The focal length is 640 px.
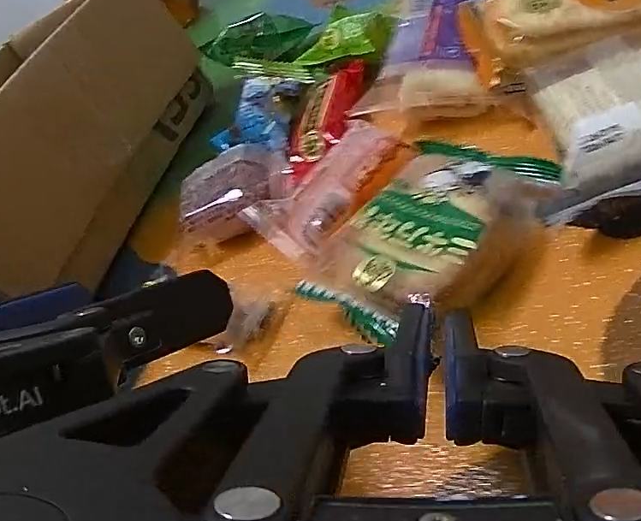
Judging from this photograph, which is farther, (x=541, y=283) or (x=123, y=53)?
(x=123, y=53)

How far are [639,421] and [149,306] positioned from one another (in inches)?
4.64

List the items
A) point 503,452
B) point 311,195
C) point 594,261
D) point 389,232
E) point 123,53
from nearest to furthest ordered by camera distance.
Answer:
point 503,452 → point 594,261 → point 389,232 → point 311,195 → point 123,53

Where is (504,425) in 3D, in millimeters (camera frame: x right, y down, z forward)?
(28, 27, 97)

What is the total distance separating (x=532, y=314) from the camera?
174 millimetres

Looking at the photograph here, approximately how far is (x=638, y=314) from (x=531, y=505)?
0.114 metres

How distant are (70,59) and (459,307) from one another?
22.2cm

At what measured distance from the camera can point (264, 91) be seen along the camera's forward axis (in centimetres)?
29.5

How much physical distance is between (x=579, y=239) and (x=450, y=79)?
86mm

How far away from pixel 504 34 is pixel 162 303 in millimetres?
147

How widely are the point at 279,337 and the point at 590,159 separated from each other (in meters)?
0.118

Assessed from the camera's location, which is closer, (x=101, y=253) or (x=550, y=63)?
(x=550, y=63)

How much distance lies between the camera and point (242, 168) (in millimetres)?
262

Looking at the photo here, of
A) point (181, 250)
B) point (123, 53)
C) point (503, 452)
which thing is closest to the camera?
point (503, 452)

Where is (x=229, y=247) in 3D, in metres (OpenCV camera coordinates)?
(-0.038, -0.005, 0.269)

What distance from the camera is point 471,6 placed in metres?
0.227

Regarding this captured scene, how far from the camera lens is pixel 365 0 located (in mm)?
373

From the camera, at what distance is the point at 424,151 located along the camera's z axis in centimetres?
21.7

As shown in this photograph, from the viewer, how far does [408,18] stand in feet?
0.839

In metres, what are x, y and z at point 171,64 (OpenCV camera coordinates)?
(-0.086, -0.107, 0.342)

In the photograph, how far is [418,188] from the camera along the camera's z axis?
20.1 cm

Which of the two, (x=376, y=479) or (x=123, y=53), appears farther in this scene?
(x=123, y=53)

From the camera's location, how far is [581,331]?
16.2 cm
